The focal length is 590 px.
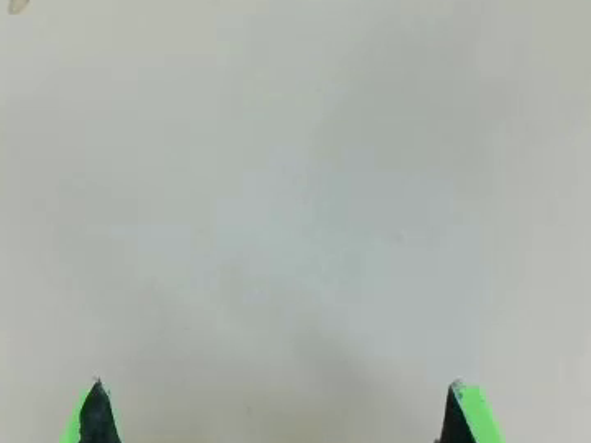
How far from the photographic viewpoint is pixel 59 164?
24.5 cm

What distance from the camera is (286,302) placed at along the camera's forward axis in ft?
0.824

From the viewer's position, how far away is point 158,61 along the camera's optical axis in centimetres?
26.1

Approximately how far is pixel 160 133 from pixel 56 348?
0.103 meters

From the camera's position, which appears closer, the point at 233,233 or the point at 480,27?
the point at 233,233

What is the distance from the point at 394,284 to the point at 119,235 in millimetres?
122

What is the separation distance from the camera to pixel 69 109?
0.818 feet

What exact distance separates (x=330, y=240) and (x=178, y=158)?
7.6 cm

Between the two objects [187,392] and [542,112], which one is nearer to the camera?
[187,392]

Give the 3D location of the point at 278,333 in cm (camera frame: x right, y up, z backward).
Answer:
(-0.7, -4.7, -24.8)

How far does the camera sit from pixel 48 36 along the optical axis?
0.832ft

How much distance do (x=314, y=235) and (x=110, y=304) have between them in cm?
9.2

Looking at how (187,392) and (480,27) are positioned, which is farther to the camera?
(480,27)

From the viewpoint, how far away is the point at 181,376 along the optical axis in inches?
9.36

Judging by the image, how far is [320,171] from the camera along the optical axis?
0.264 meters

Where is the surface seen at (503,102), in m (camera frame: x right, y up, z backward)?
(0.107, 0.061, -0.289)

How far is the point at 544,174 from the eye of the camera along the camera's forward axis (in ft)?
0.936

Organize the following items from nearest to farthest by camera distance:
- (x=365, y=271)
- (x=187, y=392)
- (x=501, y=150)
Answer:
(x=187, y=392) → (x=365, y=271) → (x=501, y=150)

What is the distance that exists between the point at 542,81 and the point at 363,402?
7.53 inches

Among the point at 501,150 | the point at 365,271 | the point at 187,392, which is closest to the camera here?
the point at 187,392

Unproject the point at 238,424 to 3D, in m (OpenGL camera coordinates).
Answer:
(-0.023, -0.085, -0.238)

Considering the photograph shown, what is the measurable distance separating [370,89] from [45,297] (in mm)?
175

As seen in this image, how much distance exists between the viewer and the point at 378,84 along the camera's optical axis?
0.277m
